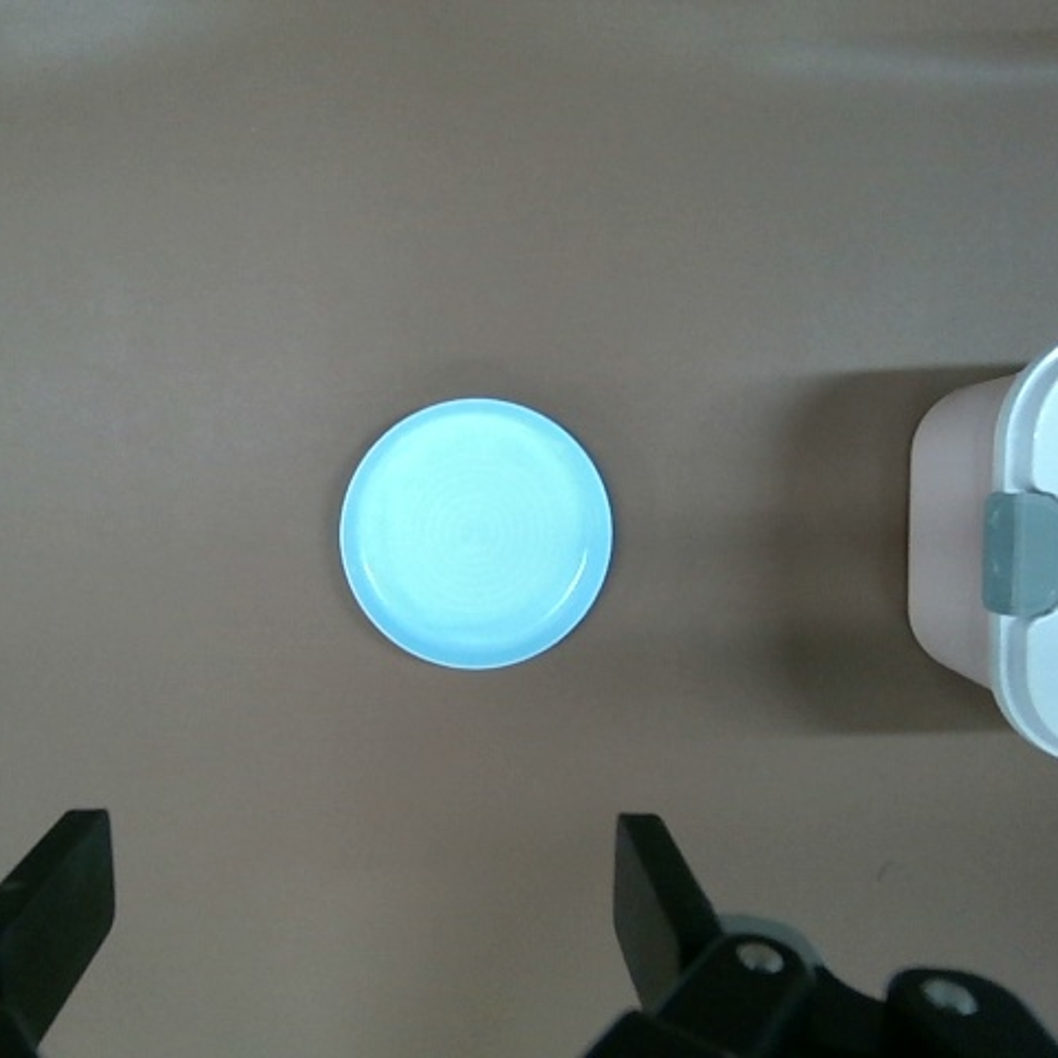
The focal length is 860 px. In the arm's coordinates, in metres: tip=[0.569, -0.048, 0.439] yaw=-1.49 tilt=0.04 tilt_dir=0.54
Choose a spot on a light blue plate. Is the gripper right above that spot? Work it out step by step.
Light blue plate: at (477, 512)
Where the gripper would land: (413, 591)
Offset right in the picture ≈ 0.046 m
Offset up in the picture ≈ 0.055 m
Picture right, in the arm's axes = (cos(yaw), sin(yaw)) = (cos(-1.49), sin(-1.49)) = (0.081, -0.997)
Picture up, in the arm's axes = (-sin(yaw), cos(yaw)) = (0.997, 0.081)
Move = offset right * picture right + offset up * picture up = 0.046 * (0.081, -0.997) + 0.055 * (0.997, 0.081) = (0.059, -0.041) m
New position = tip + move = (0.569, -0.048) + (0.059, -0.041) = (0.628, -0.089) m
Distance to move = sqrt(0.059^2 + (-0.041)^2) = 0.072 m
Lined up (within 0.02 m)? 0.072 >= 0.02, so no
